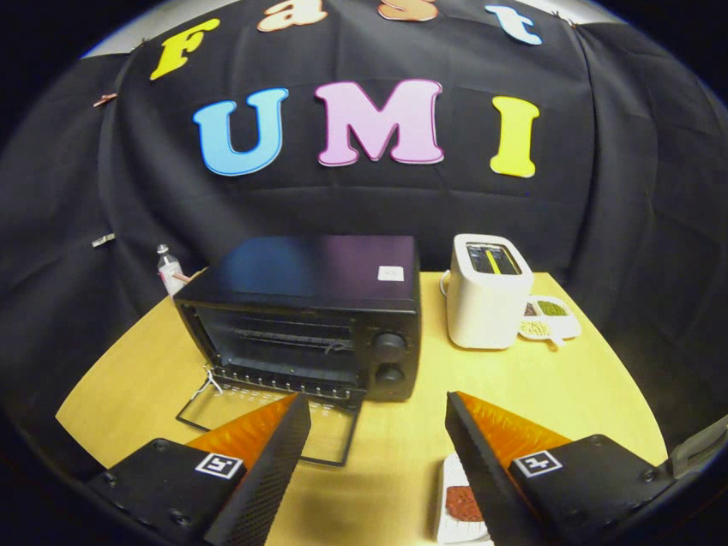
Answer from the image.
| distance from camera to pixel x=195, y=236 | 83 centimetres |
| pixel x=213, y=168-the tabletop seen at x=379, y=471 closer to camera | the tabletop seen at x=379, y=471 |
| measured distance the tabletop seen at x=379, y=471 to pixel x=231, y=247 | 84 centimetres |
